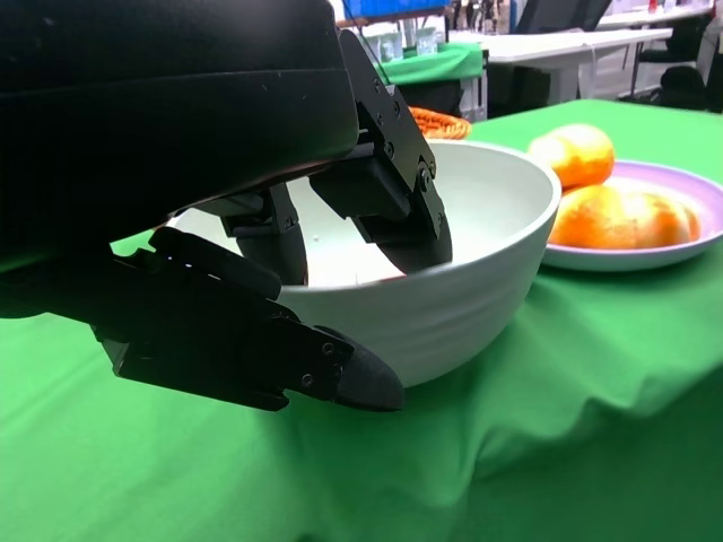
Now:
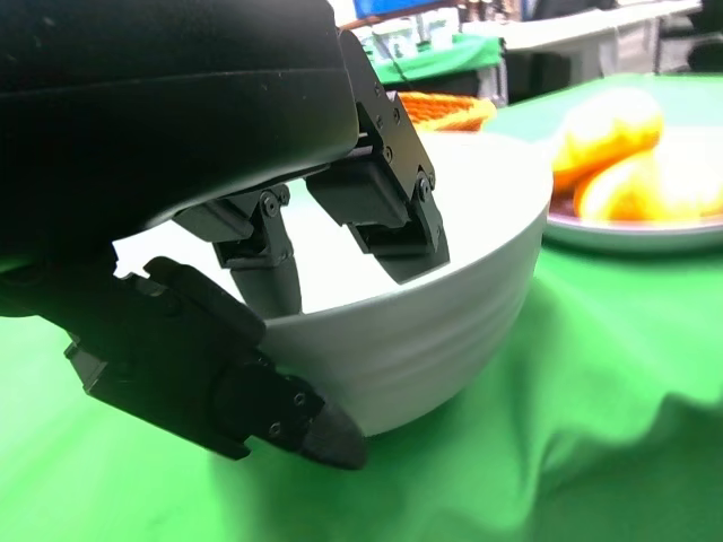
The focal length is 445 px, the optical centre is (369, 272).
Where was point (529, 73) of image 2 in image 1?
[510, 86]
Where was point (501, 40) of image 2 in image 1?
[484, 52]
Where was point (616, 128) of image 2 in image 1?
[572, 157]
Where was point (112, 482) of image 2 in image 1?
[92, 457]
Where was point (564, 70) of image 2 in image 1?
[544, 85]
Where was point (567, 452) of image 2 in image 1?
[501, 444]
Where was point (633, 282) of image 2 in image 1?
[575, 299]
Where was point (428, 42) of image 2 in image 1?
[414, 48]
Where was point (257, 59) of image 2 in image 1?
on the gripper
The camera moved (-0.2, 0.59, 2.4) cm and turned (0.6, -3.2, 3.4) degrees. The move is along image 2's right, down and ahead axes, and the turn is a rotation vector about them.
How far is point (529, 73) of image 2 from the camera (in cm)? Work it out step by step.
In image 1: (510, 86)
Lens distortion: small
Without the rotation = (510, 86) rotated by (-0.6, 3.2, -3.4) degrees = (526, 79)
Disparity in y = 79 - 73 = 6 px, too small to triangulate
Depth: about 132.2 cm
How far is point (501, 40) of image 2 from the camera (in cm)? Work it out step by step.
In image 1: (484, 52)
Lens distortion: small
Without the rotation = (484, 52) rotated by (-0.6, 3.2, -3.4) degrees = (497, 47)
Disparity in y = 47 - 40 = 7 px, too small to triangulate
Depth: about 102.5 cm
